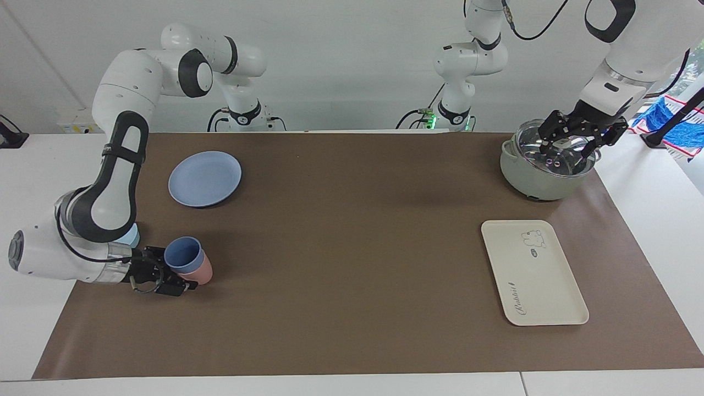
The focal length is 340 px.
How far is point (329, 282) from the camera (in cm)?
91.6
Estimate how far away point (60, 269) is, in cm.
61.1
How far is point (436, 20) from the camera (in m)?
1.55
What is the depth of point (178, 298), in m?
0.88
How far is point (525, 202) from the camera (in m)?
1.07
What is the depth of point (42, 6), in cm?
141.7
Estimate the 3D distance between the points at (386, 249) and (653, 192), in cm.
93.0
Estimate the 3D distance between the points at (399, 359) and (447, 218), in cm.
43.9
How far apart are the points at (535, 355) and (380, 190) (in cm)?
60.9
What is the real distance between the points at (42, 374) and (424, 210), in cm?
104.5
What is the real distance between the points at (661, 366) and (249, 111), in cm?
141.6
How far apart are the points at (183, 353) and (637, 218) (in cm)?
135.9
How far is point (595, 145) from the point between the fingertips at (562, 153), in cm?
6.0
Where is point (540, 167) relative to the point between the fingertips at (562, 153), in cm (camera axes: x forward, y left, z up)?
26.1, -9.8, -0.7
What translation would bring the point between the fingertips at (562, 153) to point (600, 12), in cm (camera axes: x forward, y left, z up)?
-18.2, 5.0, 20.6
